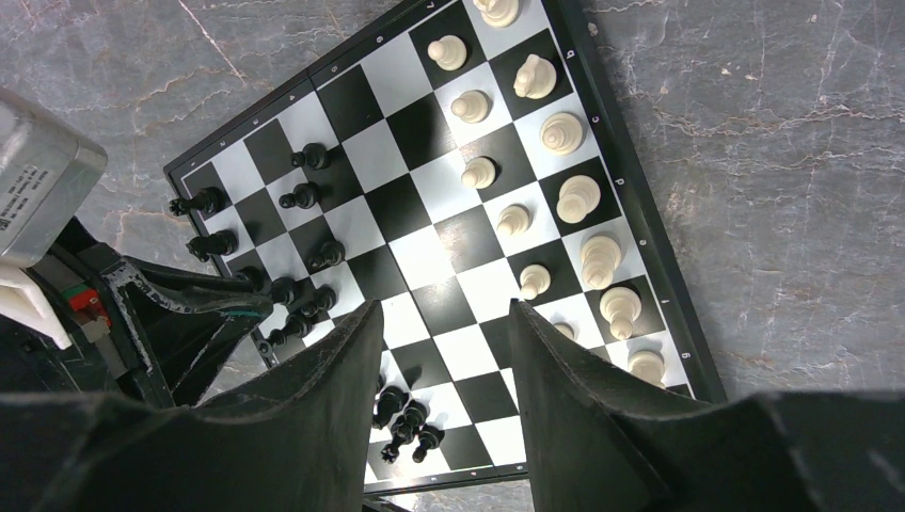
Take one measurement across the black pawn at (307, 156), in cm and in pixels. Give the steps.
Real span ≈ 2.1 cm
Opposite edges: (291, 156), (328, 156)
Apparent span = 328 - 291 = 37 px
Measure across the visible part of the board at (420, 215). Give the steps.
Real span ≈ 27.9 cm
Opposite edges: (353, 38), (521, 477)
Apparent span = √((521 - 353)² + (477 - 38)²) = 470 px
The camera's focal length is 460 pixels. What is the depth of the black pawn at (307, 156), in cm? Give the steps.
Depth = focal length × real span / apparent span = 460 × 2.1 / 37 = 26.1 cm
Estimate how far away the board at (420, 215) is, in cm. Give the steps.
Depth = focal length × real span / apparent span = 460 × 27.9 / 470 = 27.3 cm
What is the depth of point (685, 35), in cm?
20.6
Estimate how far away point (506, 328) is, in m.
0.263
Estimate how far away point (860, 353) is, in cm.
22.0
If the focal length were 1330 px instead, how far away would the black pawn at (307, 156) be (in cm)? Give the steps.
Depth = focal length × real span / apparent span = 1330 × 2.1 / 37 = 75.5 cm
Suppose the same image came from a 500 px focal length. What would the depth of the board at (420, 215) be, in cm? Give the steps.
Depth = focal length × real span / apparent span = 500 × 27.9 / 470 = 29.7 cm
